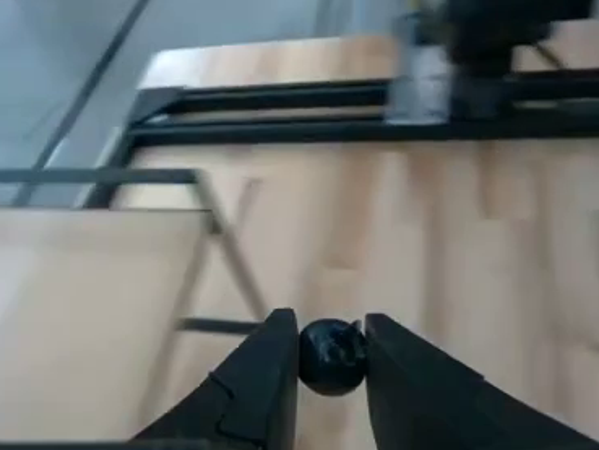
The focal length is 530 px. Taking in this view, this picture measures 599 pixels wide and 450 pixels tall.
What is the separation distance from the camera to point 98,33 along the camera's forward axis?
262.3cm

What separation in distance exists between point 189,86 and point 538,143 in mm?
398

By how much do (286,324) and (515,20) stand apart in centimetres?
39.2

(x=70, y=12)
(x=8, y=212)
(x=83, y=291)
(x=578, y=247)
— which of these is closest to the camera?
(x=83, y=291)

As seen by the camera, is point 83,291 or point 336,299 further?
point 336,299

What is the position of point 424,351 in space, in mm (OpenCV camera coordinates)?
(20, 21, 85)

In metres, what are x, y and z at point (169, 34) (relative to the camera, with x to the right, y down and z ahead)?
(-0.614, -0.892, 2.479)

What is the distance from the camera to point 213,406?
6.5cm

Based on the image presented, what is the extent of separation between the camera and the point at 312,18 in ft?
7.633

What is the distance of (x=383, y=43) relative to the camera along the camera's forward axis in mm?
622

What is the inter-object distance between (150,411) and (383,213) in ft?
0.943

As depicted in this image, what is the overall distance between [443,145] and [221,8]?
230.3cm

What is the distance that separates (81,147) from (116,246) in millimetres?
1957

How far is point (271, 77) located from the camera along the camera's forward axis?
24.49 inches

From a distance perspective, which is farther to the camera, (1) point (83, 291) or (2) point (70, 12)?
(2) point (70, 12)

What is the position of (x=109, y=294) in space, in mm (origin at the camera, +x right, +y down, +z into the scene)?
(-104, 38, 283)

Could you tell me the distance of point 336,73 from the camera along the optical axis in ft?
1.973

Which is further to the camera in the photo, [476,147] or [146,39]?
[146,39]

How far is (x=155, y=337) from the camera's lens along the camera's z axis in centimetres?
26.1

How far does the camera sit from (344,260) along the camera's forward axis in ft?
1.463

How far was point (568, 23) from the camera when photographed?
0.572 meters

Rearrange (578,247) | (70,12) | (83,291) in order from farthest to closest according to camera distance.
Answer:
1. (70,12)
2. (578,247)
3. (83,291)

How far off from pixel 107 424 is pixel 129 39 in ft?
8.497
